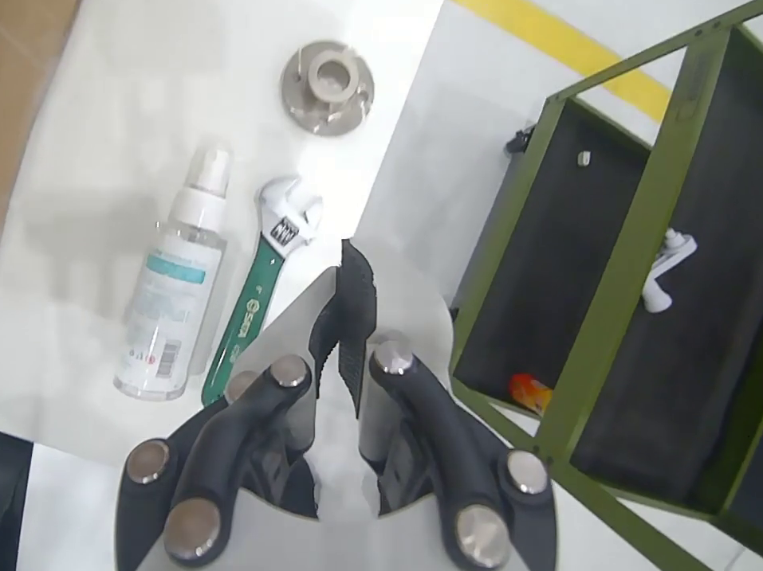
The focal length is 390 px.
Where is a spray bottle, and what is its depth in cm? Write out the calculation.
Location: (172, 295)
Opposite edges: (141, 399), (217, 146)
Span in pixels = sqrt((217 - 141)**2 + (399 - 146)**2) = 264 px
Actual span ~ 14.1 cm
Depth = focal length * actual span / span in pixels = 390 * 14.1 / 264 = 20.8 cm
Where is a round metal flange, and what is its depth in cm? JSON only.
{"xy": [328, 88], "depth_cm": 21.8}
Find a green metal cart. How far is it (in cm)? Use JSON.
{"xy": [624, 273], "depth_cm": 48.2}
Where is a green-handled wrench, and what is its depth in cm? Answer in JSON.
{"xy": [265, 278], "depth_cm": 23.4}
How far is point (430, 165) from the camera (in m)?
0.874
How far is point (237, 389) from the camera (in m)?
0.083
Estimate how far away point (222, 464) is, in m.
0.066
